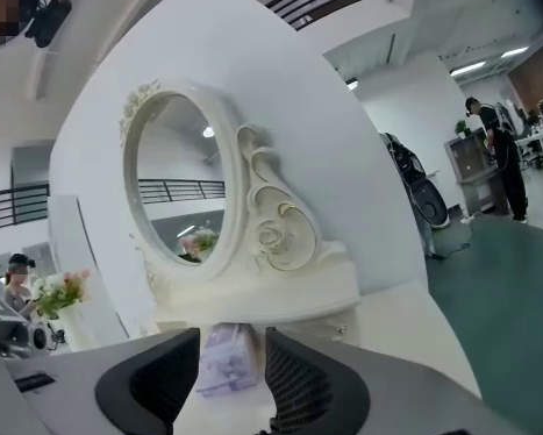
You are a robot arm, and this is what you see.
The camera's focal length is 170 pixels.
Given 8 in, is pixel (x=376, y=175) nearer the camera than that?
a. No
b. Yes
a
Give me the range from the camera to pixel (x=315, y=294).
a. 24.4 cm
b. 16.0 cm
a
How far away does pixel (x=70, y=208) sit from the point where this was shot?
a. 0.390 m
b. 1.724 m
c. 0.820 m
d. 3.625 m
c
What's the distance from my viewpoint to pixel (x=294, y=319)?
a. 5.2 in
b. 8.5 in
b
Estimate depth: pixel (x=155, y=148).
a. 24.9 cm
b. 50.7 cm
b
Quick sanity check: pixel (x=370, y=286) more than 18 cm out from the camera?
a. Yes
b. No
a
